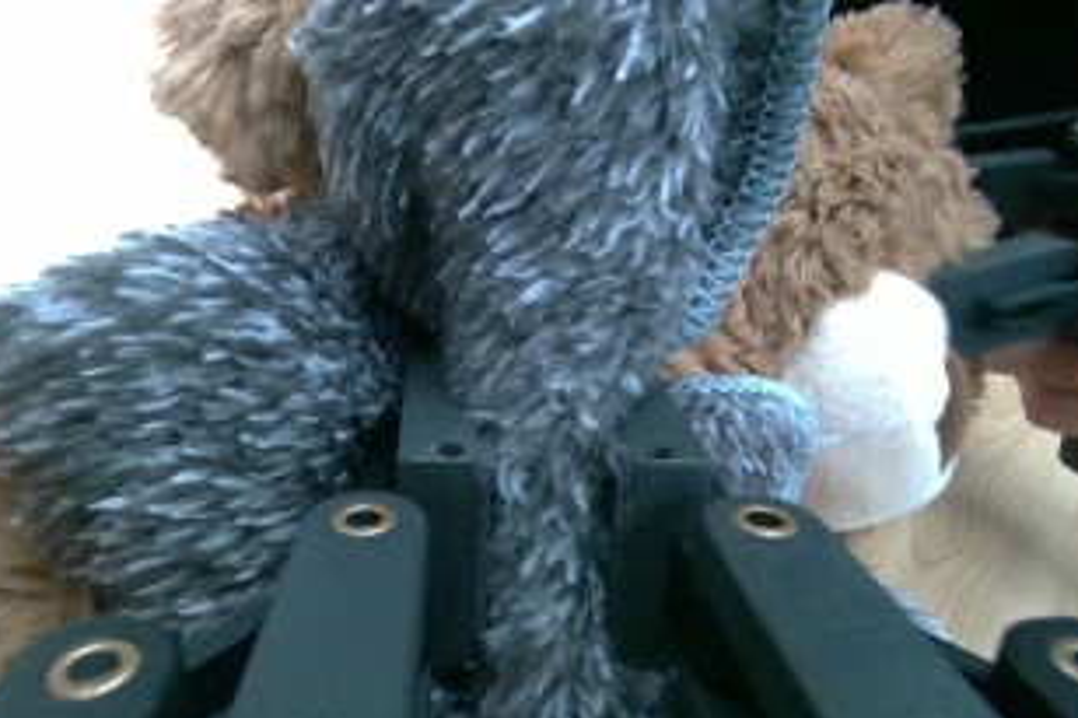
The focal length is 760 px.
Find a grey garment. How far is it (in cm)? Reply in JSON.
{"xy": [176, 376], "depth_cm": 9.3}
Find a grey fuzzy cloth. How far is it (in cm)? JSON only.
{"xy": [561, 134], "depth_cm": 8.6}
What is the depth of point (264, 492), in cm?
9.6
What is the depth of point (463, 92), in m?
0.086
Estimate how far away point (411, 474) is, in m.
0.081
